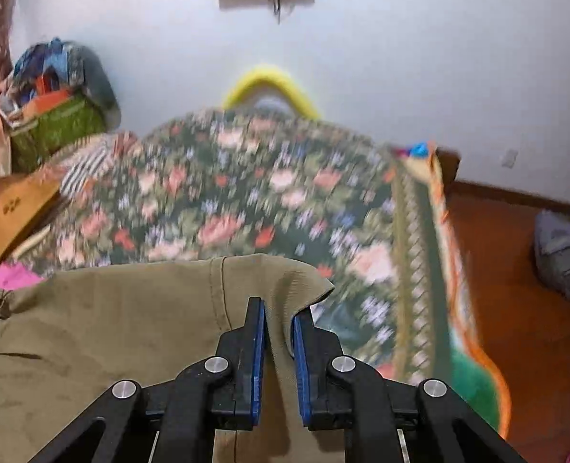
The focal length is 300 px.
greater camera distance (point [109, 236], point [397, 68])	Point [397, 68]
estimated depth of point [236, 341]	3.6 inches
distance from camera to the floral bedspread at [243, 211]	16.7 inches
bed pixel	[235, 186]
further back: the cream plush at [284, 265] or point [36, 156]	Not in this picture
